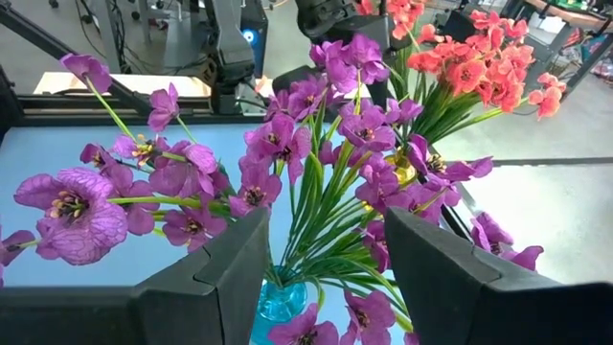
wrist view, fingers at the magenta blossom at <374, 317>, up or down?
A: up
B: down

B

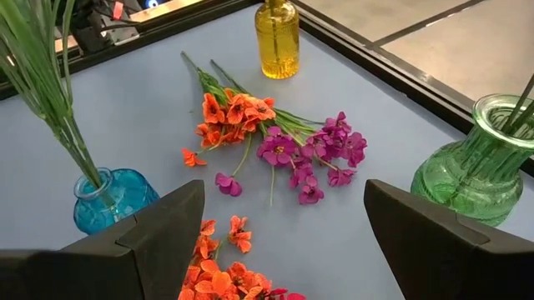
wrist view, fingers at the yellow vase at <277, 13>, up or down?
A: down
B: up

B

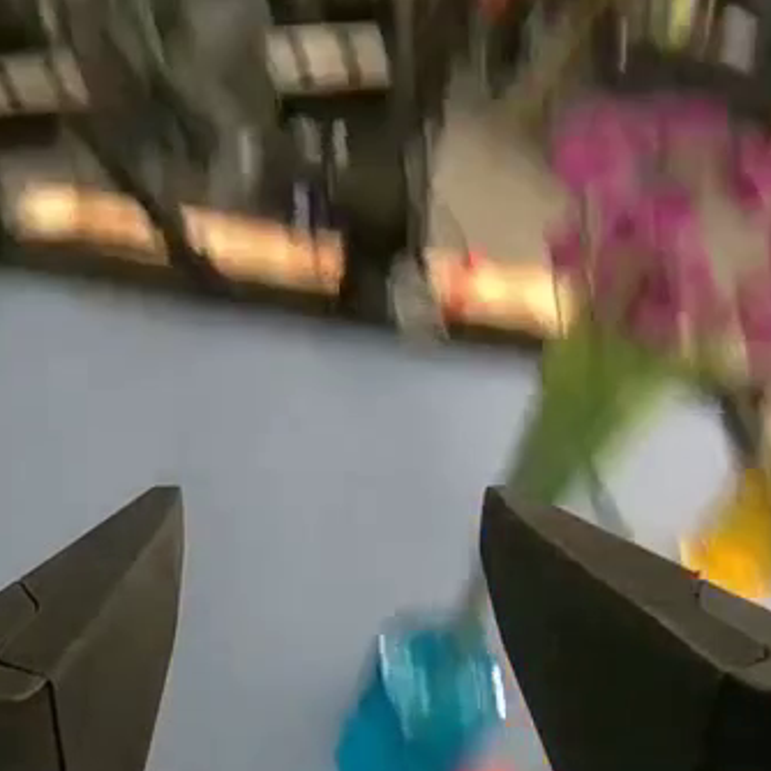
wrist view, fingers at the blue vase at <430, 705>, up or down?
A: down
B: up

A

